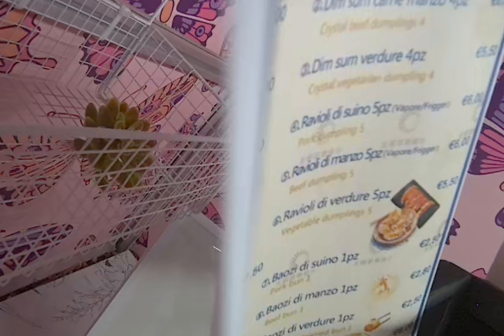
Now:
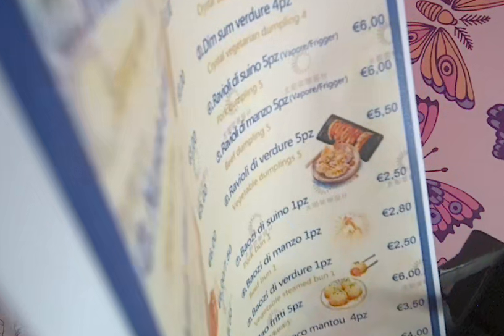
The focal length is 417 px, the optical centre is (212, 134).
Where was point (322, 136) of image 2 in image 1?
moved
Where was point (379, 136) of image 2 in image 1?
moved
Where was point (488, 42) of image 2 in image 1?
hidden
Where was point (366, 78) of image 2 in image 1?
moved
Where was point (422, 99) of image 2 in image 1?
hidden
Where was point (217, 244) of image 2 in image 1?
out of view
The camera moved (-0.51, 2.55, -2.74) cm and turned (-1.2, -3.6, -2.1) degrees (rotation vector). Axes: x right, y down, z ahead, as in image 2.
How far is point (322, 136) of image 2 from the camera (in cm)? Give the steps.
In image 1: it moved, so can't triangulate
Depth ≈ 17.0 cm
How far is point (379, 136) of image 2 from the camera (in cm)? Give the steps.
In image 1: it moved, so can't triangulate
Depth ≈ 17.9 cm
